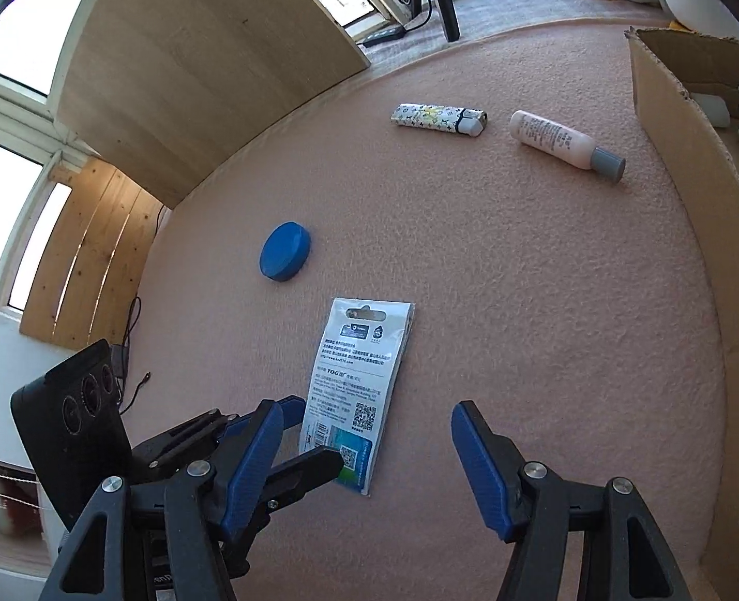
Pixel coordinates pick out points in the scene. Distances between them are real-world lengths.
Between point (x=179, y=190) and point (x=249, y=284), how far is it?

456 mm.

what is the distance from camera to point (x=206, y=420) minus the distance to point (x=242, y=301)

-99 mm.

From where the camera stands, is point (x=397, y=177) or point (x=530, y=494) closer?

Point (x=530, y=494).

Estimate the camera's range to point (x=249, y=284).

288 mm.

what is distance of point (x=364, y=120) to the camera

274 mm.

